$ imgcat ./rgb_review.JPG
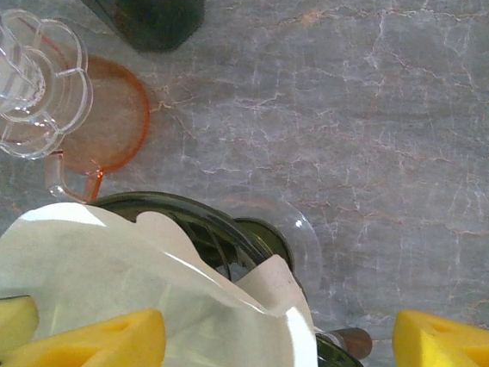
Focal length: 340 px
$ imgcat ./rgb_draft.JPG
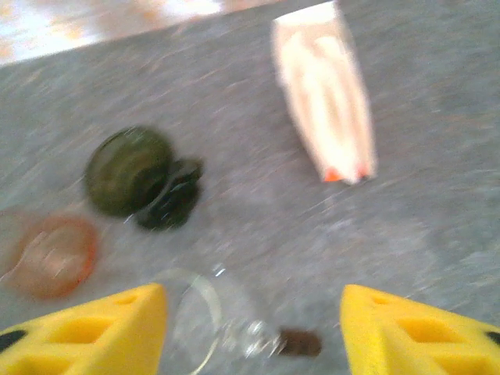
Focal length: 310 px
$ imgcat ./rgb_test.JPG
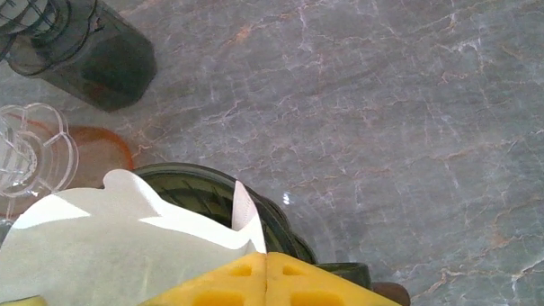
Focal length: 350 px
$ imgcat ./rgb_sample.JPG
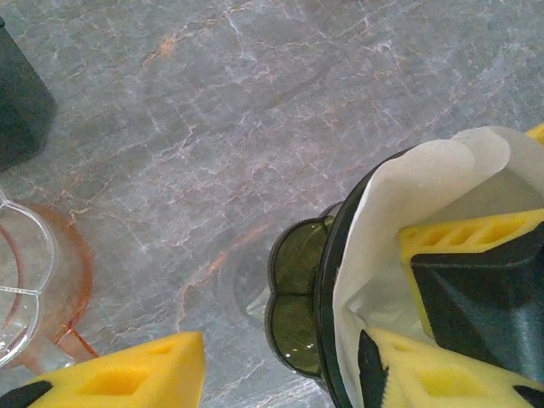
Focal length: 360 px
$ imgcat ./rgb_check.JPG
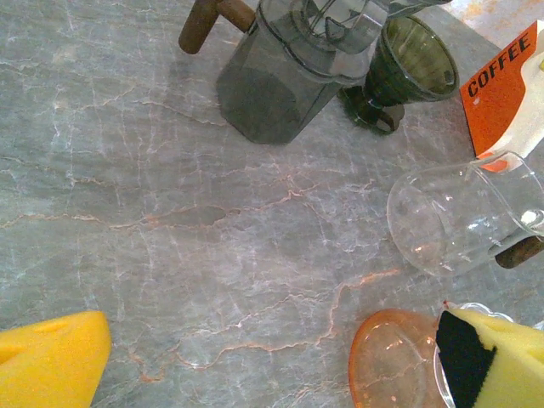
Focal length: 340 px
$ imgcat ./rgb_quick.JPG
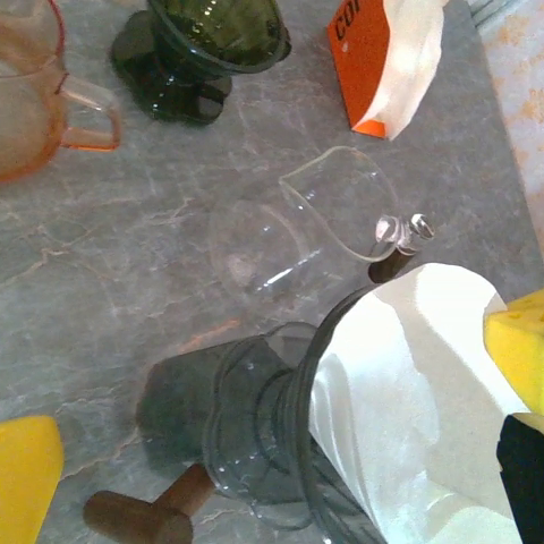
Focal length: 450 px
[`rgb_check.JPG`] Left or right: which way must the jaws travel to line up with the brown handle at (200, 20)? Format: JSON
{"value": "left"}
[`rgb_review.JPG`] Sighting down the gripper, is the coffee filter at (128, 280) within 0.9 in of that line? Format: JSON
{"value": false}
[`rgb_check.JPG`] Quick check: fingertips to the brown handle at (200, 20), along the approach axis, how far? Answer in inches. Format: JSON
{"value_in": 8.7}
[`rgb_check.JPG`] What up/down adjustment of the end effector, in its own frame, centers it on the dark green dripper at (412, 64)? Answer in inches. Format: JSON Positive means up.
{"up_in": 2.0}
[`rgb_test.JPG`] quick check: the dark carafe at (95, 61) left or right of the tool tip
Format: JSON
{"value": "left"}
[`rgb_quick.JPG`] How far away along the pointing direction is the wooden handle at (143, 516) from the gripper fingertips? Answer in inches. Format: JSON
{"value_in": 2.2}
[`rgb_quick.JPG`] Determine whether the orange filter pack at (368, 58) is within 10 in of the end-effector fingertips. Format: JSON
{"value": false}
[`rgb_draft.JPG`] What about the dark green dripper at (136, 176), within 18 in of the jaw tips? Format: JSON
{"value": true}
